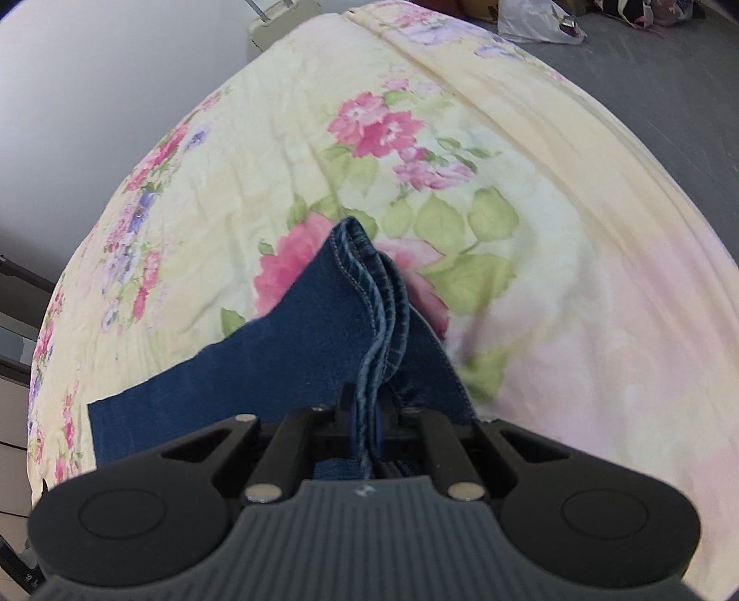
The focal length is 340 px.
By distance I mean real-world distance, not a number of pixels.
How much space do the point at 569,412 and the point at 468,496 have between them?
0.161m

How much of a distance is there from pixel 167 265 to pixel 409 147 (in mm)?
391

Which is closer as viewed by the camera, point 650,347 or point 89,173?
point 650,347

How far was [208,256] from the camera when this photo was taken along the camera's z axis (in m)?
0.413

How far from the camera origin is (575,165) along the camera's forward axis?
10.32 inches

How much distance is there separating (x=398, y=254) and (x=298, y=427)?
0.639 ft

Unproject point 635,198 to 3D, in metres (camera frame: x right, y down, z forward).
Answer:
(0.239, -0.099, 0.225)

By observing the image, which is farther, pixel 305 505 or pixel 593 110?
pixel 593 110

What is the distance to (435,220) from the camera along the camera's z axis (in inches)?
10.01

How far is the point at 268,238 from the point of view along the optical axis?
14.61 inches

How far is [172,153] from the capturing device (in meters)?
0.679

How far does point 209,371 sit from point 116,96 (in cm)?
206.7

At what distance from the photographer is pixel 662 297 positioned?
0.189 metres

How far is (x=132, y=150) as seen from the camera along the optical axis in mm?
1628

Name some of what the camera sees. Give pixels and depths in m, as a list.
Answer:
- pants (258, 369): 0.253 m
- floral bedspread (531, 277): 0.215 m

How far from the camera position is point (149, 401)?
329 millimetres

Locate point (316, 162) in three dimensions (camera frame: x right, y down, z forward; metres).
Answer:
(-0.055, -0.166, 0.364)

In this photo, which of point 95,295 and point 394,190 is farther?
point 95,295
